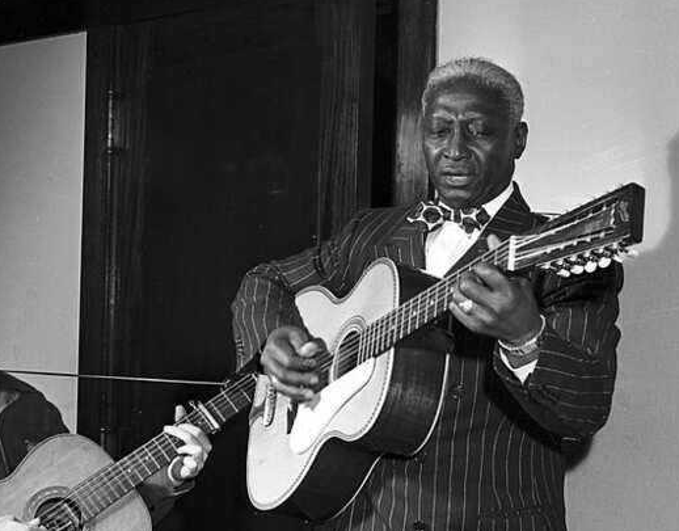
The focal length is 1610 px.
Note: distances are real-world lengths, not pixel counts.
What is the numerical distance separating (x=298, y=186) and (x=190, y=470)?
0.87 meters

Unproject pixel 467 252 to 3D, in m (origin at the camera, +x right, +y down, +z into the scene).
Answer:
(0.21, -0.02, 2.63)

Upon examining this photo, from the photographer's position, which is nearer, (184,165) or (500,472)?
(500,472)

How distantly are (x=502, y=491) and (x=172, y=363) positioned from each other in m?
1.37

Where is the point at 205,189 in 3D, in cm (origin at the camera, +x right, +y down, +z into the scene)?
(-32, -18, 380)

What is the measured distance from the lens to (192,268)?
3.81 meters

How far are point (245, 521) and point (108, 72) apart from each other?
1.16m

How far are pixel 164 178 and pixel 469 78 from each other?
126 centimetres

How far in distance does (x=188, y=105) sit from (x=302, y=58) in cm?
37

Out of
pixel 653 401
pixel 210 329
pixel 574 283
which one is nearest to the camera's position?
pixel 574 283

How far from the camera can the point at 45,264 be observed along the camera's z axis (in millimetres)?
4071

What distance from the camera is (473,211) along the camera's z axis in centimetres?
273

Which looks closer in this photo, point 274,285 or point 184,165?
point 274,285

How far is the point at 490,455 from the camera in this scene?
265 centimetres

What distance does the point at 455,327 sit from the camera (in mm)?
2654

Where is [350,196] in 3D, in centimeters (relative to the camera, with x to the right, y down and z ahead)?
(2, -15, 346)

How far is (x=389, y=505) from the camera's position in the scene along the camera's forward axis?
2.67 metres

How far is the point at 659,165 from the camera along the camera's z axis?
304 centimetres

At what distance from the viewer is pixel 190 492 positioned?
3749 millimetres

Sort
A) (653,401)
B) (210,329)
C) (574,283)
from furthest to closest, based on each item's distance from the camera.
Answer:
(210,329), (653,401), (574,283)

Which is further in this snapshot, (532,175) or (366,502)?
(532,175)

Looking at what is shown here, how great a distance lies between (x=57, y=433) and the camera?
2972mm

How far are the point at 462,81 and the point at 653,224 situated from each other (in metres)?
0.52
